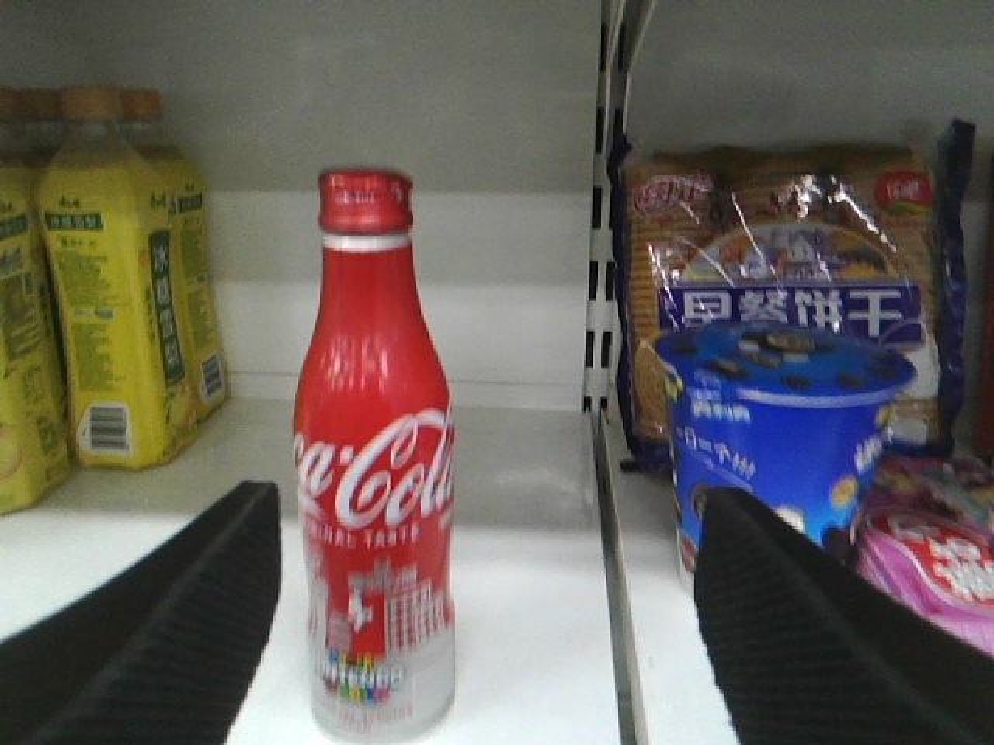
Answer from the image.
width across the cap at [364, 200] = 18 mm
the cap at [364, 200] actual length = 25 mm
